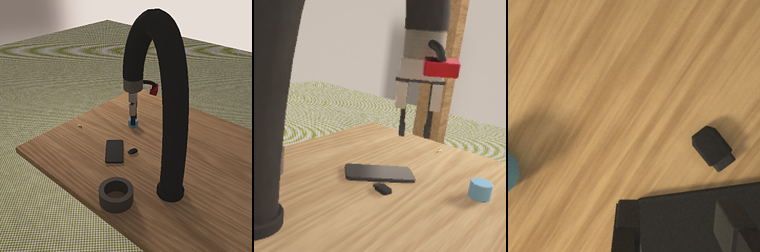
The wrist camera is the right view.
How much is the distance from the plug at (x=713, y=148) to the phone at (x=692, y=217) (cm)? Around 6.5 centimetres.
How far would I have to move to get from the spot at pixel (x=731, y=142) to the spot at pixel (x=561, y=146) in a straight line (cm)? Around 14.6 centimetres.
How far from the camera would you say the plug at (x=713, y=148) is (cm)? Around 23.1 centimetres.
